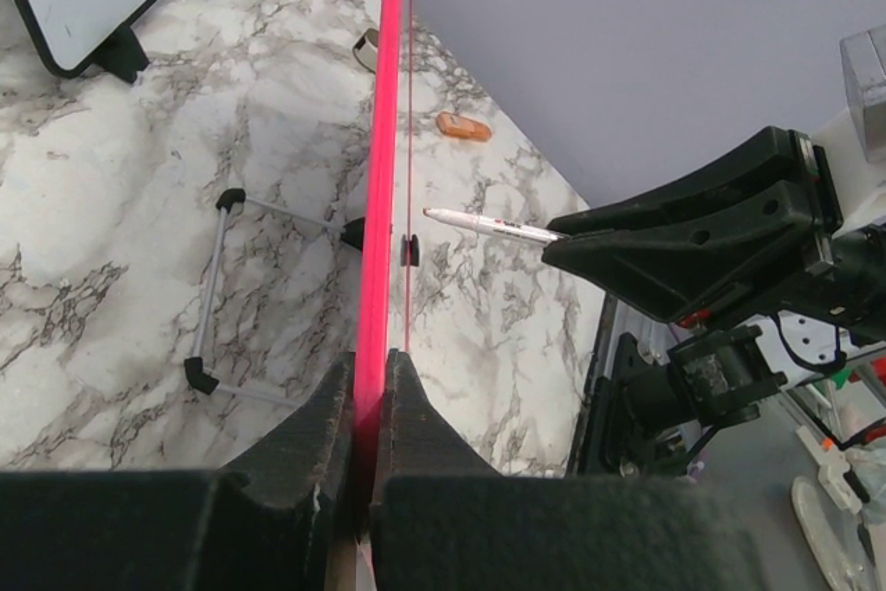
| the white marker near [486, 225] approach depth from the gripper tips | 0.160 meters |
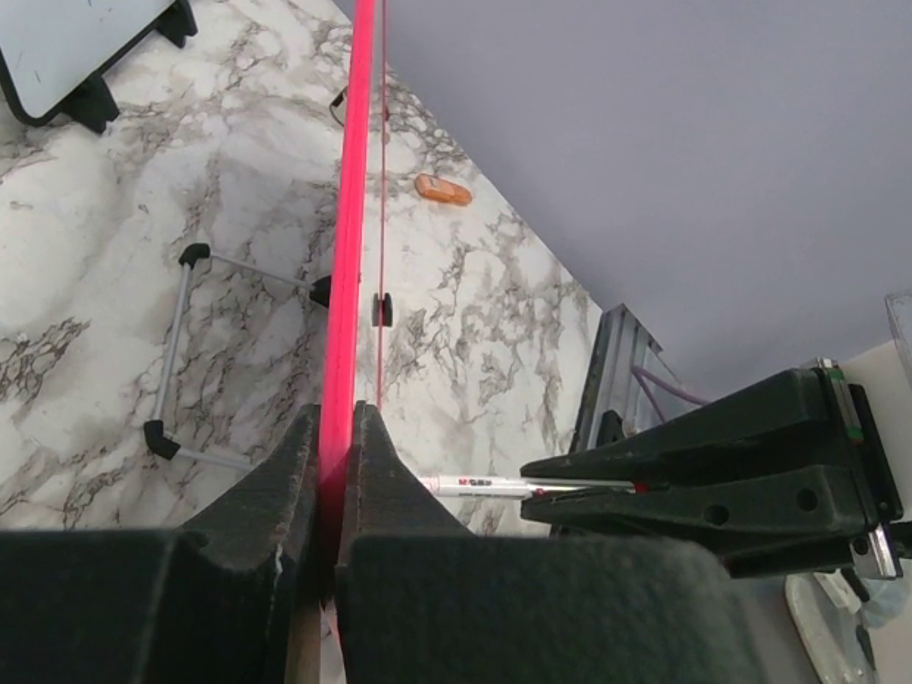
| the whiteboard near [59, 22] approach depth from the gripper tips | 0.317 meters |
